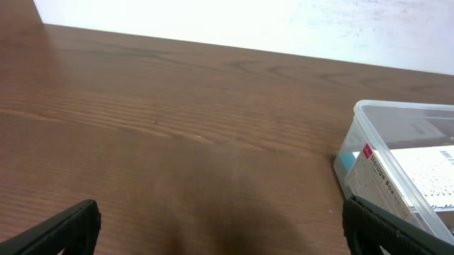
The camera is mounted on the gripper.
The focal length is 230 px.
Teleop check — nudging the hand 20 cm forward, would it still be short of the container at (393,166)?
no
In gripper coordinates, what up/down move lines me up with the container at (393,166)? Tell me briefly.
Move 4.0 cm down.
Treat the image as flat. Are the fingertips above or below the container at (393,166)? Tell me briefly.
The fingertips appear below the container at (393,166) in the image.
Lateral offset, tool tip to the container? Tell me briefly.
13.8 cm right.
